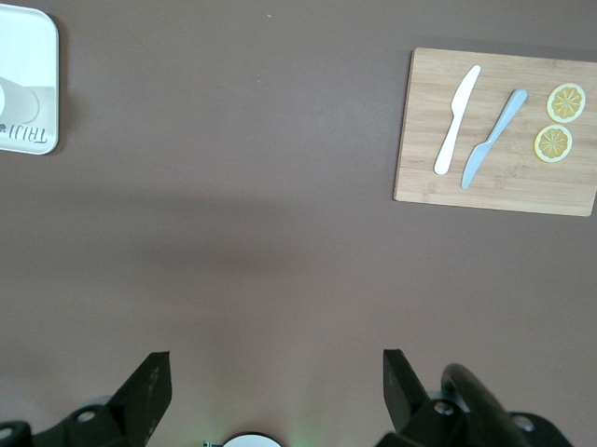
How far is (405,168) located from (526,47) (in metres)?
0.260

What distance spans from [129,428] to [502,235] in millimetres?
641

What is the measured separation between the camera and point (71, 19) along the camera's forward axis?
0.555 m

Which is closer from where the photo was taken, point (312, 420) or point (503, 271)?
point (503, 271)

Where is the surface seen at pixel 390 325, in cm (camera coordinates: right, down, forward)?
(16.1, 18.1, 64.8)

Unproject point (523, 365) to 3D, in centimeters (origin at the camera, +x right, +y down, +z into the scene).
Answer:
(41.2, 26.0, 66.0)

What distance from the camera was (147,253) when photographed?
2.058 ft

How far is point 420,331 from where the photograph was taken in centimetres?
64.9

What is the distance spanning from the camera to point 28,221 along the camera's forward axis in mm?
618

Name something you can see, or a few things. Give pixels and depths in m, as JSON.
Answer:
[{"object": "cutting board", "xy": [494, 130], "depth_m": 0.567}]

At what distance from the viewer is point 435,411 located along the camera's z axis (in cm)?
10.2

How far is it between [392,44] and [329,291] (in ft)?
1.369

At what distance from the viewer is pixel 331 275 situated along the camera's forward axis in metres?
0.631

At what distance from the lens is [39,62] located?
0.563m

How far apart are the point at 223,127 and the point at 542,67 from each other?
1.663ft

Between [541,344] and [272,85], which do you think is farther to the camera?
[541,344]

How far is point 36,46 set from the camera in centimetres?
55.8

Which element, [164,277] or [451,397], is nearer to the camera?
[451,397]
